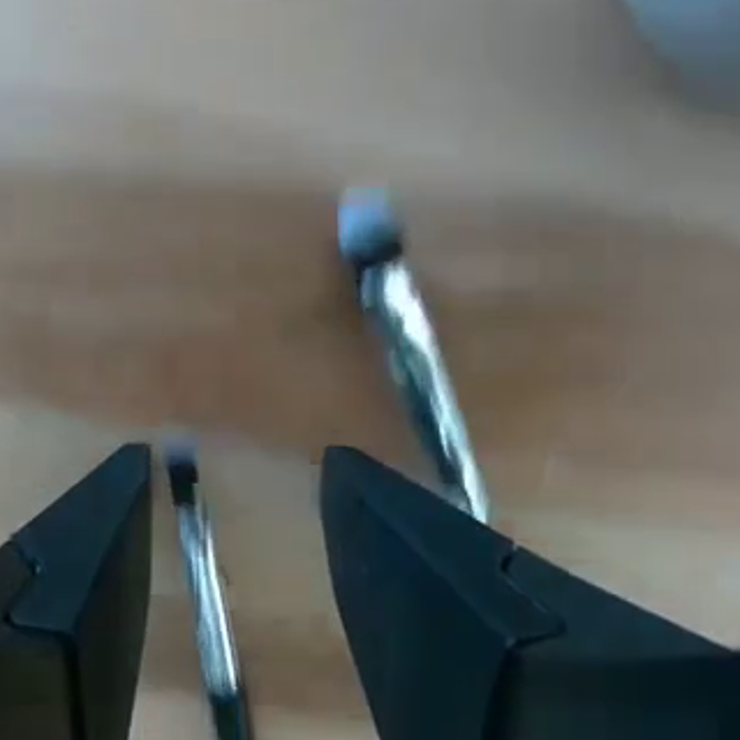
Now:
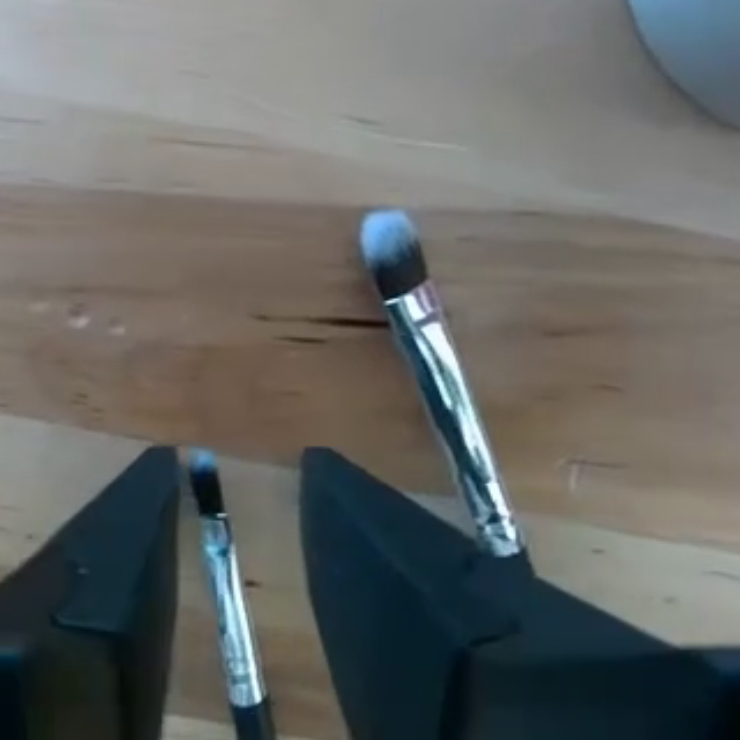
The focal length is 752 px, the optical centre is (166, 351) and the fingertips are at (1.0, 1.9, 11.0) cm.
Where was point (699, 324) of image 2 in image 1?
[687, 304]
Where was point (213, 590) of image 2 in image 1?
[190, 581]
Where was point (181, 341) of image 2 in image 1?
[157, 322]
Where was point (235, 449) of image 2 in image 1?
[211, 435]
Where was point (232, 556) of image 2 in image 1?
[208, 545]
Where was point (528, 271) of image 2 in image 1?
[509, 249]
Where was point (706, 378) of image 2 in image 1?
[692, 359]
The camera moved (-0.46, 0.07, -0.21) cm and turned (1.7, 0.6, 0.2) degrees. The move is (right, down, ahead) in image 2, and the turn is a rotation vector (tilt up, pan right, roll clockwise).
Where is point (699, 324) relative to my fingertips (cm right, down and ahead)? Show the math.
Same point in image 1: (687, 304)
Lens distortion: small
Corrected for the turn = (687, 304) rotated by (-1.7, -0.6, -0.2) degrees = (675, 325)
Shift in x = 675 − 699 = -24 px
Pixels from centre = 675 − 166 = 509 px
Depth = (focal length × move right − pixels from centre × move ahead) ÷ shift = (752 × (-0.46) − 509 × (-0.21)) ÷ (-24) = (-345.92 − (-106.89)) ÷ (-24) = -239.03 ÷ (-24) = 10.0 cm
Right of the camera = (x − centre x) × depth ÷ focal length = (699 − 166) × 10.0 ÷ 752 = 7.1 cm
Down from the camera = (y − centre y) × depth ÷ focal length = (324 − 351) × 10.0 ÷ 752 = -0.4 cm
From the fingertips = (right, down, depth) − fingertips = (7.1, -0.4, 10.0) − (1.0, 1.9, 11.0) = (6.1, -2.3, -1.0) cm
Would closing now pinch that exact spot? no
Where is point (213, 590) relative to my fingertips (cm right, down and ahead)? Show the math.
Same point in image 1: (190, 581)
Lens distortion: small
Corrected for the turn = (190, 581) rotated by (-1.7, -0.6, -0.2) degrees = (183, 605)
Shift in x = 183 − 213 = -30 px
Pixels from centre = 183 − 166 = 17 px
Depth = (focal length × move right − pixels from centre × move ahead) ÷ shift = (752 × (-0.46) − 17 × (-0.21)) ÷ (-30) = (-345.92 − (-3.57)) ÷ (-30) = -342.35 ÷ (-30) = 11.4 cm
Right of the camera = (x − centre x) × depth ÷ focal length = (213 − 166) × 11.4 ÷ 752 = 0.7 cm
Down from the camera = (y − centre y) × depth ÷ focal length = (590 − 351) × 11.4 ÷ 752 = 3.6 cm
From the fingertips = (right, down, depth) − fingertips = (0.7, 3.6, 11.4) − (1.0, 1.9, 11.0) = (-0.3, 1.7, 0.4) cm
Would closing now pinch that exact spot? maybe
